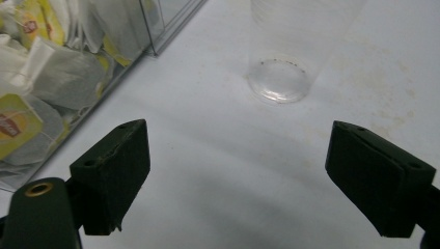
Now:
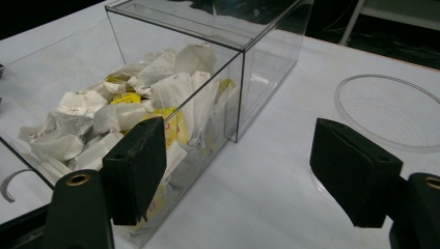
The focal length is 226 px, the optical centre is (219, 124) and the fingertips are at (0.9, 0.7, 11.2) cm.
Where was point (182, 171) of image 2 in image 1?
[65, 84]
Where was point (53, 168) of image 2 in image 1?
out of view
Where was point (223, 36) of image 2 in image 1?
out of view
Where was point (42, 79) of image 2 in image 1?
out of view
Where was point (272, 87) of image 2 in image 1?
out of view
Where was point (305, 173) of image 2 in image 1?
[241, 79]
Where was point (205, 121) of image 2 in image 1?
[87, 12]
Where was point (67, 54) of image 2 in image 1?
out of view
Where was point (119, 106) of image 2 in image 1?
out of view
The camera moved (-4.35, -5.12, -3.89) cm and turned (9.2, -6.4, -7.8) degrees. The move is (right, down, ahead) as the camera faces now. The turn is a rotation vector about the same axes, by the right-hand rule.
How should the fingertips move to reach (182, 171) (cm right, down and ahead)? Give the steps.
Same point in image 1: (65, 84)
Lens distortion: small
With the camera's turn undone = (65, 84) rotated by (-9.2, 6.4, 7.8) degrees = (106, 105)
Shift in x = 106 − 182 = -76 px
Pixels from centre = 106 − 219 = -113 px
Depth = (focal length × move right − pixels from centre × move ahead) / shift = (226 × (-4.35) − (-113) × (-3.89)) / (-76) = (-983.1 − 439.57) / (-76) = -1422.67 / (-76) = 18.7 cm
Right of the camera = (x − centre x) × depth / focal length = (182 − 219) × 18.7 / 226 = -3.1 cm
Down from the camera = (y − centre y) × depth / focal length = (171 − 124) × 18.7 / 226 = 3.9 cm
Offset = (right, down, depth) − fingertips = (-3.1, 3.9, 18.7) − (0.9, 0.7, 11.2) = (-4.0, 3.2, 7.5) cm
Between the fingers? no
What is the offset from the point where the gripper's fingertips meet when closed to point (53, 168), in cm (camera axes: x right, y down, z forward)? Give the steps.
Same point in image 1: out of view, so can't triangulate
Estimated depth ≈ 15.9 cm
Right of the camera ≈ -11.8 cm
Down from the camera ≈ 3.2 cm
Offset = (right, down, depth) − fingertips = (-11.8, 3.2, 15.9) − (0.9, 0.7, 11.2) = (-12.7, 2.5, 4.7) cm
Between the fingers? no
